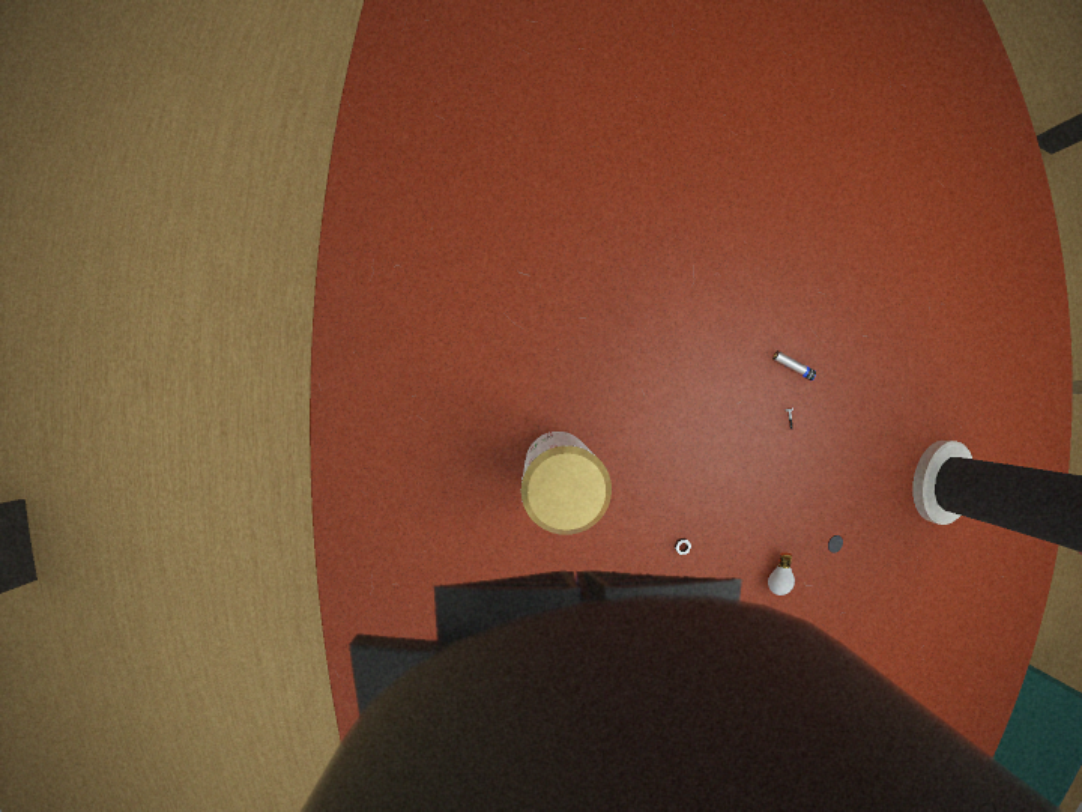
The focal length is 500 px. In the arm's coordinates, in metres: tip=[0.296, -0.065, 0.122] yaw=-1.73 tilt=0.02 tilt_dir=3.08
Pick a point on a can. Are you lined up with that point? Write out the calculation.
Can: at (564, 484)
Going straight down, the gripper lands at: (554, 493)
Offset right in the image ≈ 0.005 m
Offset up in the image ≈ 0.005 m
Image right, in the arm's axes = (cos(yaw), sin(yaw)) = (cos(-1.73), sin(-1.73)) = (-0.159, -0.987)
Image up, in the arm's axes = (-sin(yaw), cos(yaw)) = (0.987, -0.159)
Move = offset right × image right + offset up × image up = 0.005 × (-0.159, -0.987) + 0.005 × (0.987, -0.159) = (0.004, -0.006) m
Target = tip + move = (0.296, -0.065) + (0.004, -0.006) = (0.300, -0.071) m
Length of the move = √(0.004² + (-0.006)²) = 0.007 m
Lined up (within 0.02 m)? 0.007 < 0.02, so yes
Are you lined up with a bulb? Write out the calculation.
Bulb: at (782, 576)
Going straight down, the gripper lands at: (554, 493)
Offset right in the image ≈ 0.211 m
Offset up in the image ≈ -0.106 m
Image right, in the arm's axes = (cos(yaw), sin(yaw)) = (cos(-1.73), sin(-1.73)) = (-0.159, -0.987)
Image up, in the arm's axes = (-sin(yaw), cos(yaw)) = (0.987, -0.159)
Move = offset right × image right + offset up × image up = 0.211 × (-0.159, -0.987) + (-0.106) × (0.987, -0.159) = (-0.138, -0.191) m
Target = tip + move = (0.296, -0.065) + (-0.138, -0.191) = (0.158, -0.256) m
Length of the move = √((-0.138)² + (-0.191)²) = 0.236 m
Lined up (within 0.02 m)? 0.236 ≥ 0.02, so no
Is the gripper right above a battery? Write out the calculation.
Battery: at (794, 366)
Going straight down, the gripper lands at: (554, 493)
Offset right in the image ≈ 0.218 m
Offset up in the image ≈ 0.084 m
Image right, in the arm's axes = (cos(yaw), sin(yaw)) = (cos(-1.73), sin(-1.73)) = (-0.159, -0.987)
Image up, in the arm's axes = (-sin(yaw), cos(yaw)) = (0.987, -0.159)
Move = offset right × image right + offset up × image up = 0.218 × (-0.159, -0.987) + 0.084 × (0.987, -0.159) = (0.048, -0.229) m
Target = tip + move = (0.296, -0.065) + (0.048, -0.229) = (0.344, -0.294) m
Length of the move = √(0.048² + (-0.229)²) = 0.234 m
Lined up (within 0.02 m)? 0.234 ≥ 0.02, so no
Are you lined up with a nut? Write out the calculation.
Nut: at (686, 549)
Going straight down, the gripper lands at: (554, 493)
Offset right in the image ≈ 0.121 m
Offset up in the image ≈ -0.078 m
Image right, in the arm's axes = (cos(yaw), sin(yaw)) = (cos(-1.73), sin(-1.73)) = (-0.159, -0.987)
Image up, in the arm's axes = (-sin(yaw), cos(yaw)) = (0.987, -0.159)
Move = offset right × image right + offset up × image up = 0.121 × (-0.159, -0.987) + (-0.078) × (0.987, -0.159) = (-0.096, -0.107) m
Target = tip + move = (0.296, -0.065) + (-0.096, -0.107) = (0.200, -0.172) m
Length of the move = √((-0.096)² + (-0.107)²) = 0.144 m
Lined up (within 0.02 m)? 0.144 ≥ 0.02, so no
